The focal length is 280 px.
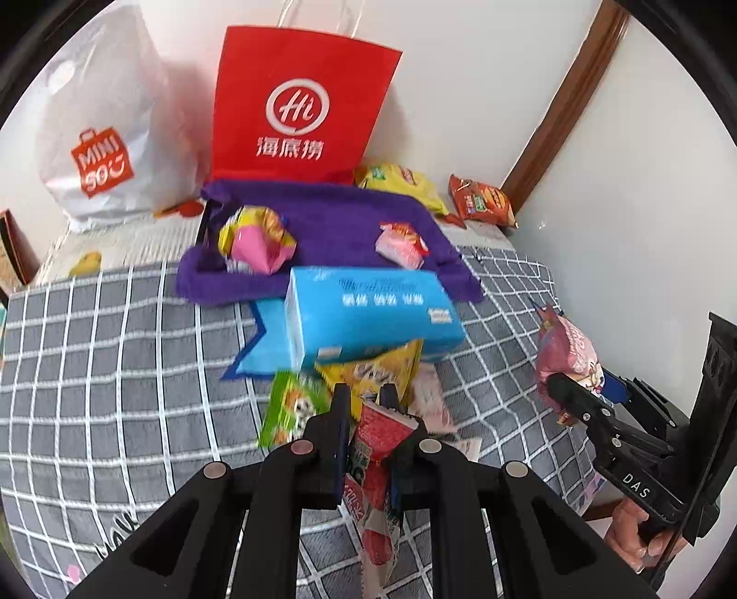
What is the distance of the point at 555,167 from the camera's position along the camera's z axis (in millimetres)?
508

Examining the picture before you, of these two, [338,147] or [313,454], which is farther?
[338,147]

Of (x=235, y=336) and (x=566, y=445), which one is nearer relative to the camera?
(x=235, y=336)

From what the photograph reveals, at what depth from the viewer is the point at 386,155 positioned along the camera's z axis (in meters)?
0.501

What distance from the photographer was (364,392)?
19.1 centimetres

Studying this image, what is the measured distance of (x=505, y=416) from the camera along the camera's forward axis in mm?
275

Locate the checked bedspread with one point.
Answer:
(115, 369)

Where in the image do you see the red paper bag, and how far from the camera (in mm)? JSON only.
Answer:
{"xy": [299, 102], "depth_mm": 285}

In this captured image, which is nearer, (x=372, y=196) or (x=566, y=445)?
(x=566, y=445)

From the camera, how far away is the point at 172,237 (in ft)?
0.977

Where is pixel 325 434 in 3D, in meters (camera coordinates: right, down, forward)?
(-0.011, 0.035, 0.081)

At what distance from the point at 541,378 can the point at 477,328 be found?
0.632ft

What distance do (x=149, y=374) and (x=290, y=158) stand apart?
1.095 ft

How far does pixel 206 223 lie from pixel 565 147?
30.30 inches

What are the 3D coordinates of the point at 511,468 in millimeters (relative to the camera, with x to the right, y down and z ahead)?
(40, 40, 61)

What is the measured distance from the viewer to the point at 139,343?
205 millimetres

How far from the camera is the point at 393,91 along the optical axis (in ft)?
1.257

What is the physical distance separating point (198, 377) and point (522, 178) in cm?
78.4

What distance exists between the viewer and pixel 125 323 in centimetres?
20.9
